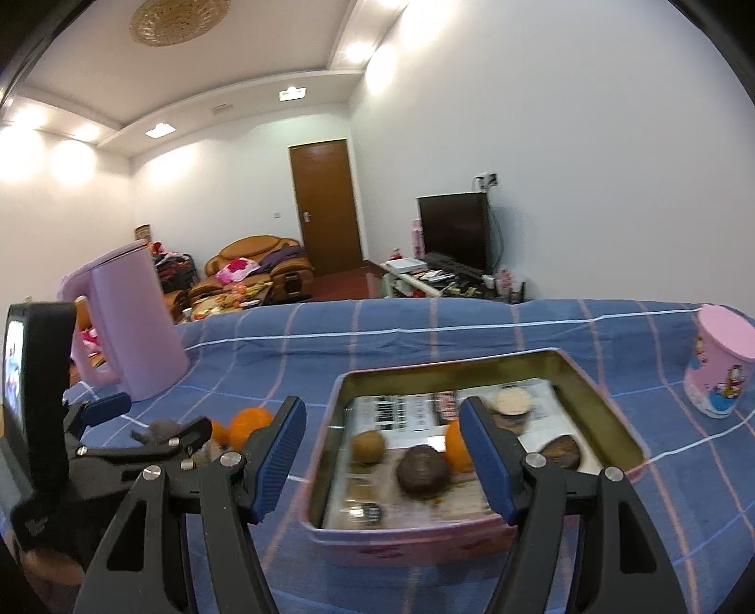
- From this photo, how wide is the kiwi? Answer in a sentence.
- The span of the kiwi from edge to edge is 1.0 in.
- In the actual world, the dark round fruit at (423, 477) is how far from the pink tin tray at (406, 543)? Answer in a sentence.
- The vector from the dark round fruit to the pink tin tray has a length of 2.2 in.
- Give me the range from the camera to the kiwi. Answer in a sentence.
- From where the picture was taken, the kiwi is about 7.9 in away.
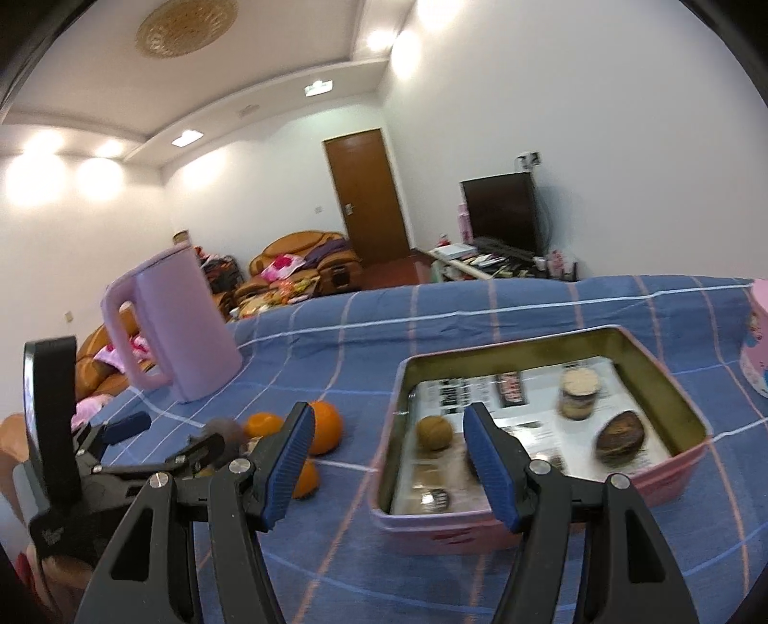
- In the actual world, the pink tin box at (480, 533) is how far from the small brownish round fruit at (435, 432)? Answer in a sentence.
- The vector from the pink tin box to the small brownish round fruit at (435, 432) has a length of 3.7 in.
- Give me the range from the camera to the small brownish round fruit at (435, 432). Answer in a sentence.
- From where the picture was taken, the small brownish round fruit at (435, 432) is about 7.9 in away.
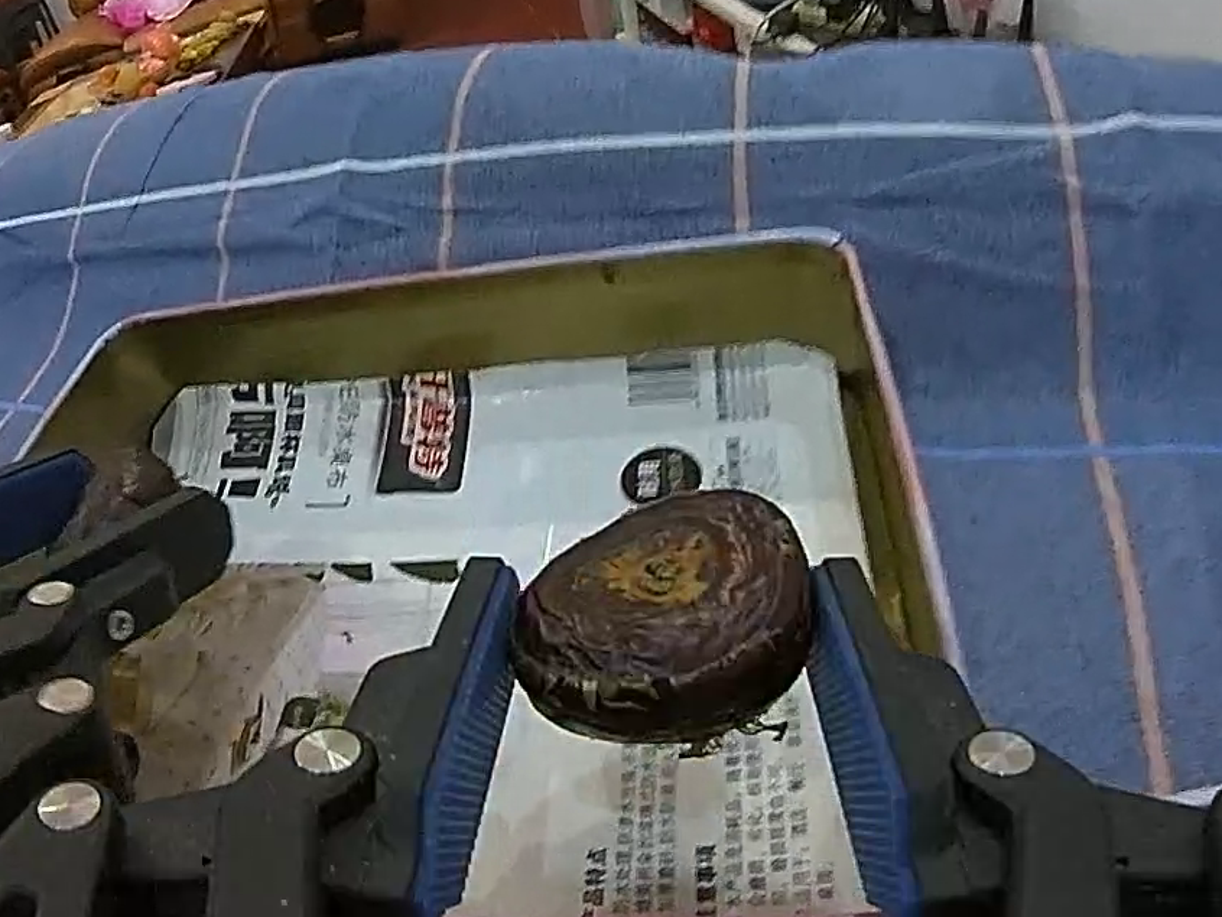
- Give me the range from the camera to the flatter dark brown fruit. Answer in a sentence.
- From where the picture was taken, the flatter dark brown fruit is about 4.1 in away.
